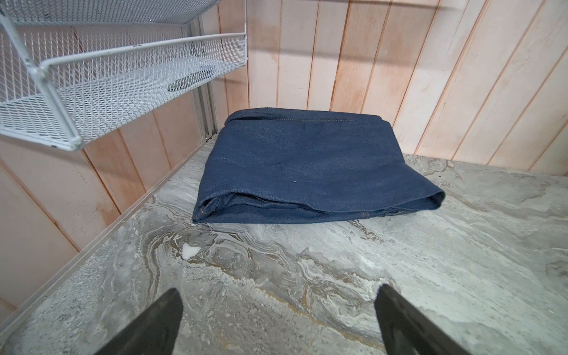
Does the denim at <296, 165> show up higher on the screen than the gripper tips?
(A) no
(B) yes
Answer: B
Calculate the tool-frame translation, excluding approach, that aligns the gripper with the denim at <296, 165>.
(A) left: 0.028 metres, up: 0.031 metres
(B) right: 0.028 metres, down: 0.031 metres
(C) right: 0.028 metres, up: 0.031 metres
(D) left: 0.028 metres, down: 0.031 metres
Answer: B
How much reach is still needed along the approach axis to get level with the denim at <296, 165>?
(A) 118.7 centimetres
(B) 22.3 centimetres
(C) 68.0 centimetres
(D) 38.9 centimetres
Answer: B
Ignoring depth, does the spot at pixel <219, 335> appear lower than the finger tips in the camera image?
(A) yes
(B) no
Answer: A
